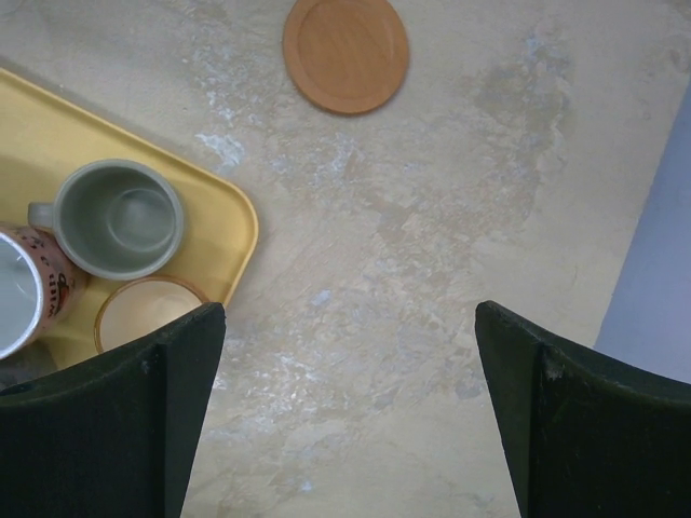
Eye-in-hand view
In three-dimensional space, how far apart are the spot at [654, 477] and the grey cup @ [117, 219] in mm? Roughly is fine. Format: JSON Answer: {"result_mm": 293}
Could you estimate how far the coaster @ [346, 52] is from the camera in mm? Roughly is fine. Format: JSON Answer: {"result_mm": 298}
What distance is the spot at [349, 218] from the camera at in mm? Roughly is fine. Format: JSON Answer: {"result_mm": 315}
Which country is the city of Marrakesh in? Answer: Morocco
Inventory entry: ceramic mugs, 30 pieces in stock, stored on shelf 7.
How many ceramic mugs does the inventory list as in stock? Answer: The inventory lists 30 pieces in stock.
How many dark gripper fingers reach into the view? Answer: Two dark gripper fingers are in view.
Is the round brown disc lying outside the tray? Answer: Yes, it is outside
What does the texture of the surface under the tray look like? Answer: Mottled, with uneven patches
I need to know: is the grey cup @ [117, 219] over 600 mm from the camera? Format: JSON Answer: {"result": false}
